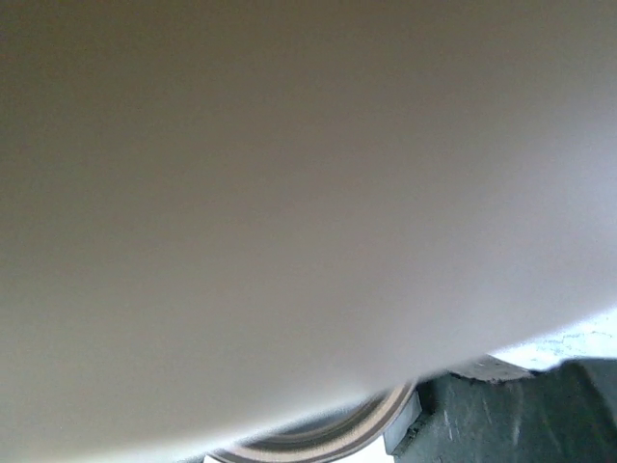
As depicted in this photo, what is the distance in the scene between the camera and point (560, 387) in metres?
0.03

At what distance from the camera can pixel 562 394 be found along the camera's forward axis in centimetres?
3.2

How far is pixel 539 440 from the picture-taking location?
30mm

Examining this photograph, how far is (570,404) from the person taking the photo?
0.102 feet

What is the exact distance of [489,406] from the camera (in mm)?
31

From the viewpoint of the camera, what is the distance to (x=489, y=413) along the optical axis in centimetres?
3.0

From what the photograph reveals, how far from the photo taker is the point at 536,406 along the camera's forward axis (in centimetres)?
3.1

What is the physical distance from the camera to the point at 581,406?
0.03 metres

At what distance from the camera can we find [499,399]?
0.03 metres
